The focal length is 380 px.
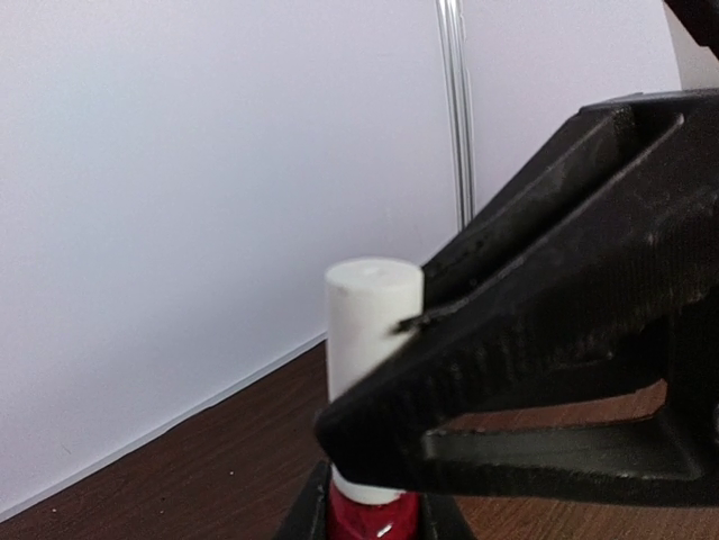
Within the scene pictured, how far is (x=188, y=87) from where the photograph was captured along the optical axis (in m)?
0.409

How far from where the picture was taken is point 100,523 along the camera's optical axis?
0.346 m

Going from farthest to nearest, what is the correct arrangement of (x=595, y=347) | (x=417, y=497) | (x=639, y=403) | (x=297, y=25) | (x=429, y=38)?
(x=429, y=38) > (x=297, y=25) > (x=639, y=403) > (x=417, y=497) > (x=595, y=347)

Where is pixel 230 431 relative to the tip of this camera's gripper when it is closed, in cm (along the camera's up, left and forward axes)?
(-15.9, 19.7, 39.0)

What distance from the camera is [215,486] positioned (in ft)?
1.324

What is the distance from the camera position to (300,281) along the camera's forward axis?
0.607 m

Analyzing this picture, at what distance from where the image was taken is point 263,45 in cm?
44.9

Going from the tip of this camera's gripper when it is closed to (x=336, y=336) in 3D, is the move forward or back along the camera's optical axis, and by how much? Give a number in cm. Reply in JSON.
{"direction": "back", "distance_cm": 3.6}

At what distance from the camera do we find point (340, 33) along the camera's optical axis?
514 millimetres

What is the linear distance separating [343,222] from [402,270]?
579 millimetres

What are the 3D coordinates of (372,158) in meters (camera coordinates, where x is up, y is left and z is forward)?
(0.211, -0.005, 0.624)

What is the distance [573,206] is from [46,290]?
0.540 meters

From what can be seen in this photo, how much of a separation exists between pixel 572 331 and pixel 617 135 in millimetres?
50

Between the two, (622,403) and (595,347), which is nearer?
(595,347)

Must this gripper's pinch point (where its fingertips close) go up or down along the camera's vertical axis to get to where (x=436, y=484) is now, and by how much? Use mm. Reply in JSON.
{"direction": "up", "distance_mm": 22}

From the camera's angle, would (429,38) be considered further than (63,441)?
Yes

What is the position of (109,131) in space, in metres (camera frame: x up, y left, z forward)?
(0.184, 0.319, 0.364)

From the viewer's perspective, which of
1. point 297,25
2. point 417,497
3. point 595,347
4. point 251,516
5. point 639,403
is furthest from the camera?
point 297,25

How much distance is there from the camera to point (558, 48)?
49.8cm

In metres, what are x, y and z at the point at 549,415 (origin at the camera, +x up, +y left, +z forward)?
(-0.172, -0.232, 0.428)

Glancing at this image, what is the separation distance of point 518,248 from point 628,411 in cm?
48.9

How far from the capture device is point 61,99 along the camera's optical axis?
31.1 cm

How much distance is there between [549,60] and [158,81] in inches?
23.78

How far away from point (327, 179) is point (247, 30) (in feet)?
0.863

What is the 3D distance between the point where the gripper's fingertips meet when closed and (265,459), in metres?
0.408

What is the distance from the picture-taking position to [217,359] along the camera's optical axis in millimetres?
548

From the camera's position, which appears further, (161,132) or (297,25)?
(297,25)
